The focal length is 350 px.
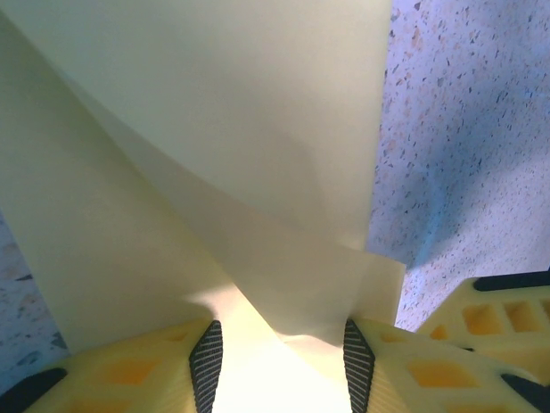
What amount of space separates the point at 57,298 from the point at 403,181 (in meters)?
0.116

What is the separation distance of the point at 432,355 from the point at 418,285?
11.9 cm

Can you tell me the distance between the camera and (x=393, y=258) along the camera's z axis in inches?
5.87

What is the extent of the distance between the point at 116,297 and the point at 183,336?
0.017 metres

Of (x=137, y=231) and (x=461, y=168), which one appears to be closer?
(x=137, y=231)

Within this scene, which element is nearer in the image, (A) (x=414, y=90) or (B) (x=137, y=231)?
(B) (x=137, y=231)

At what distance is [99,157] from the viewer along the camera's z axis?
2.39 inches

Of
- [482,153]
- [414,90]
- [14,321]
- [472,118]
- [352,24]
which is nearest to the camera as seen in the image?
[14,321]

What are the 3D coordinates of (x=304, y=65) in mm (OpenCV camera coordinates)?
(7, -34, 83)

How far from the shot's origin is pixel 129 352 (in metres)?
0.069

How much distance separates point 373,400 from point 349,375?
21 mm

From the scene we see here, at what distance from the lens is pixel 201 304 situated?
8.7cm

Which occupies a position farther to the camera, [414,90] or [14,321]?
[414,90]

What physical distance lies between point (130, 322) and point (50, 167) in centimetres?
3.7

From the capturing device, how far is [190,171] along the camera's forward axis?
0.073m

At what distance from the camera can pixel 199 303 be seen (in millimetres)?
87

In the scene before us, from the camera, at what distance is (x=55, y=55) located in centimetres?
5.2

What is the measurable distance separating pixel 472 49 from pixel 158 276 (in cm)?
14.0

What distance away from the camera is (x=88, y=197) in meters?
0.062

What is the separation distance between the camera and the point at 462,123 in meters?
0.149

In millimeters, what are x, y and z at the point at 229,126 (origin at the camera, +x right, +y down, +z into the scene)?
(-10, -17, 75)

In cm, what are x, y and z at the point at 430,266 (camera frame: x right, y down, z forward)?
(8.2, 3.1, 18.2)

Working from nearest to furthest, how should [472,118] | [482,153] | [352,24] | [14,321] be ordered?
[14,321] < [352,24] < [472,118] < [482,153]
